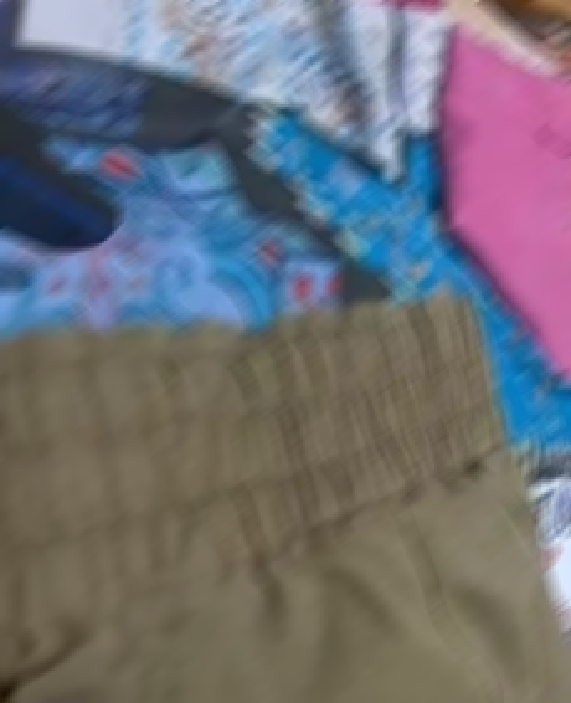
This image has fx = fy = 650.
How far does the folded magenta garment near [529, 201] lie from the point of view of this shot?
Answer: 417 millimeters
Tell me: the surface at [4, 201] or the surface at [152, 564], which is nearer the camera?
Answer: the surface at [4, 201]
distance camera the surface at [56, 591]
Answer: 107 millimeters
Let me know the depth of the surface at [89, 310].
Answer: 156 millimeters
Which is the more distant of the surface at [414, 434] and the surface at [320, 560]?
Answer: the surface at [414, 434]
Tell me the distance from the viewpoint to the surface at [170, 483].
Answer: 128 millimeters
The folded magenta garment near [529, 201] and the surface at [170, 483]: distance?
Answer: 371 millimeters
